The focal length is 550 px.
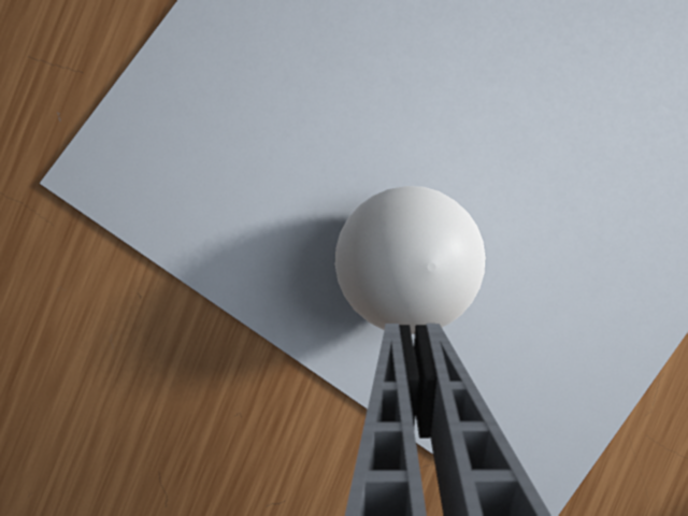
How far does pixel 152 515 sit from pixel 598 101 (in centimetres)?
23.0

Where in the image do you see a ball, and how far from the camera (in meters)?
(410, 258), 0.155 meters

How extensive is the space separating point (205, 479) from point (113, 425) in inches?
1.54

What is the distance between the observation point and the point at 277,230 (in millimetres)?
197

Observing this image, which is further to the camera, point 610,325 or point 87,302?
point 610,325

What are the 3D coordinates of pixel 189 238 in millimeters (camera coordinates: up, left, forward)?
(7, 54, 192)

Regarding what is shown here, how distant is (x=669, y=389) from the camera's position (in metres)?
0.228

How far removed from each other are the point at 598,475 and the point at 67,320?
8.52 inches

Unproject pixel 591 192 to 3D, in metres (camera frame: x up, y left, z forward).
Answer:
(0.026, -0.097, 0.214)

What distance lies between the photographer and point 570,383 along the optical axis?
0.219 metres

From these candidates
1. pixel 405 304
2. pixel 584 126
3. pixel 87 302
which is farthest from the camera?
pixel 584 126

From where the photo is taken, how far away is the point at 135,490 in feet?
0.650

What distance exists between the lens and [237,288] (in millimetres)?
196

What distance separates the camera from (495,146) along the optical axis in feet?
0.678

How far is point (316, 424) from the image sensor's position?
207 millimetres

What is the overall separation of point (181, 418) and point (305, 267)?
0.072 metres

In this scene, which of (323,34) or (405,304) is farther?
(323,34)

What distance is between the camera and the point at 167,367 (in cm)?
19.7
